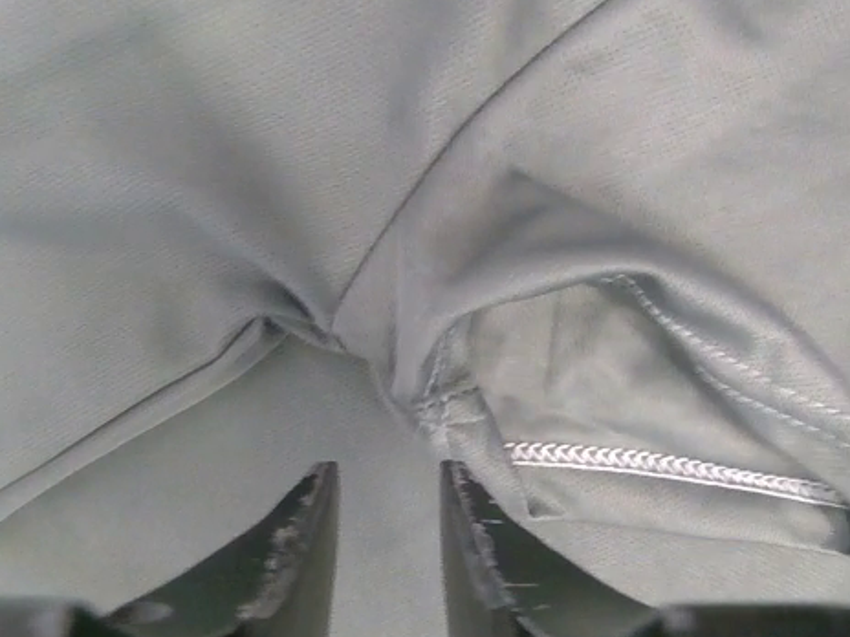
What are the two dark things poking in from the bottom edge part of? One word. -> Gripper
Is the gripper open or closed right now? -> The gripper is open, with a gap between its two fingers.
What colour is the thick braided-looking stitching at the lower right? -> The stitching is white.
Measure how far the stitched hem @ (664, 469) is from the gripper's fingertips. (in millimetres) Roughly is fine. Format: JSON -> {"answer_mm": 73}
